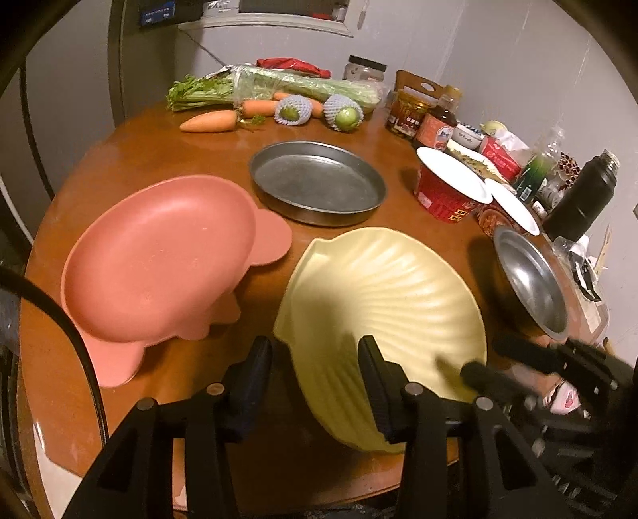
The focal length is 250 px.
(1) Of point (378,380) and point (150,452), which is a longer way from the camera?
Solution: Point (378,380)
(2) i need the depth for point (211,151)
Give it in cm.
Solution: 25.3 cm
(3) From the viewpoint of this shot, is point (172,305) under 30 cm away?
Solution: Yes
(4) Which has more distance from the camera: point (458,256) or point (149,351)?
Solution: Point (458,256)
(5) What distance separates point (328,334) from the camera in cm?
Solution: 14.1 cm
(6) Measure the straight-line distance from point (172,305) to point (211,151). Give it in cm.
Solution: 21.6 cm
